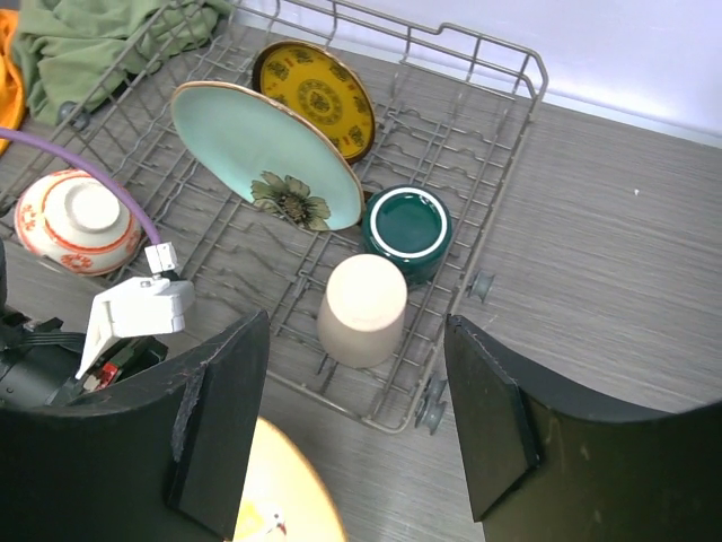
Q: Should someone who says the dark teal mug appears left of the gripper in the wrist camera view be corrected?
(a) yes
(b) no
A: (a)
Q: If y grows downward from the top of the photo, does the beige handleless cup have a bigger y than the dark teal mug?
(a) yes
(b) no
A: (a)
